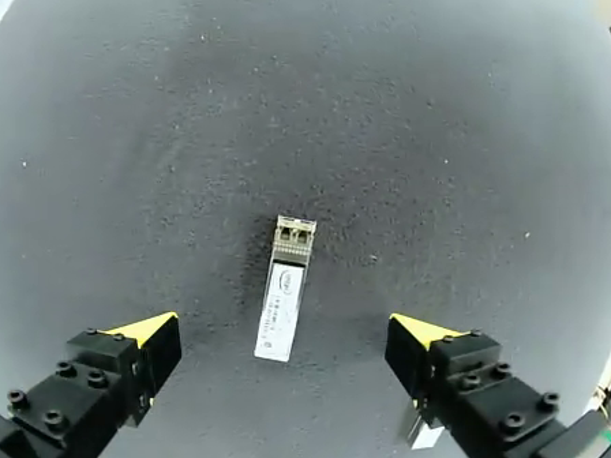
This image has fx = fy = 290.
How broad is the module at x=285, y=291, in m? Around 0.014 m.
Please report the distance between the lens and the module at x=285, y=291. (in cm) Around 10.6 cm.
